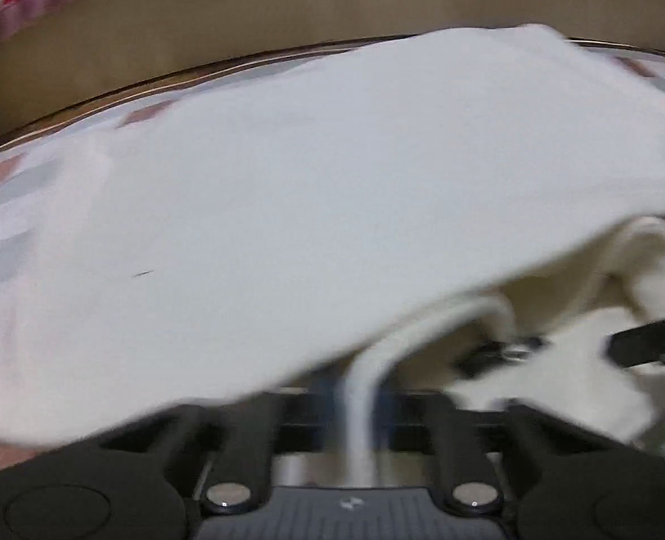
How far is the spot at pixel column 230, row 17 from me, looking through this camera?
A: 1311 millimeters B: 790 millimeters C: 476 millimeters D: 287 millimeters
C
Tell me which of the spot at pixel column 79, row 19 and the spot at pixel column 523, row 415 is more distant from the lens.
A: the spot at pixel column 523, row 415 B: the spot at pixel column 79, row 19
B
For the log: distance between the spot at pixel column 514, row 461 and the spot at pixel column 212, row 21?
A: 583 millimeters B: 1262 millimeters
A
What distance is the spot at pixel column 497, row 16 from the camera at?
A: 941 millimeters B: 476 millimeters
B
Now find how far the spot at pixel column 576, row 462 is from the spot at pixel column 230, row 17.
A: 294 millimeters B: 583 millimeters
B
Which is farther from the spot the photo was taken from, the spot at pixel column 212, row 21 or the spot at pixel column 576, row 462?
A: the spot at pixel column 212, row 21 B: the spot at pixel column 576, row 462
A
